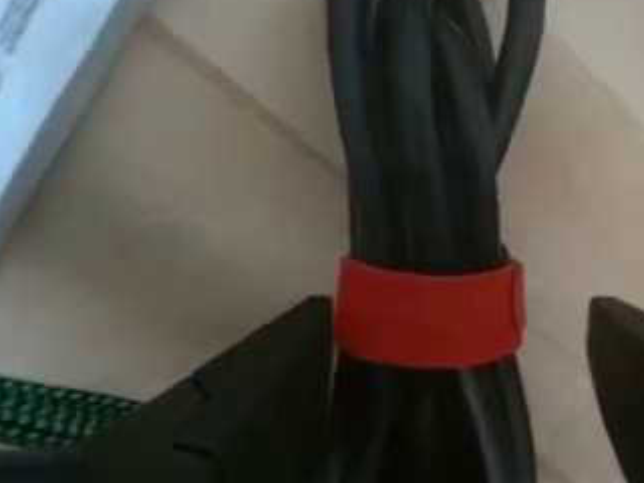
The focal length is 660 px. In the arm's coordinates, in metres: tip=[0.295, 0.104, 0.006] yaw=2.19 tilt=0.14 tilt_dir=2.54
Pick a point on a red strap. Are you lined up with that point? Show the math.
Red strap: at (433, 314)
Where the gripper would land: (464, 318)
Error right in the image ≈ -0.007 m
Error up in the image ≈ 0.007 m
Image right, in the arm's axes = (cos(yaw), sin(yaw)) = (cos(2.19), sin(2.19)) = (-0.580, 0.814)
Image up, in the arm's axes = (-sin(yaw), cos(yaw)) = (-0.814, -0.580)
Move = error right × image right + error up × image up = -0.007 × (-0.580, 0.814) + 0.007 × (-0.814, -0.580) = (-0.002, -0.010) m
Goal = tip + move = (0.295, 0.104) + (-0.002, -0.010) = (0.293, 0.094) m
Length of the move = √((-0.002)² + (-0.010)²) = 0.010 m
Lined up (within 0.02 m)? 0.010 < 0.02, so yes
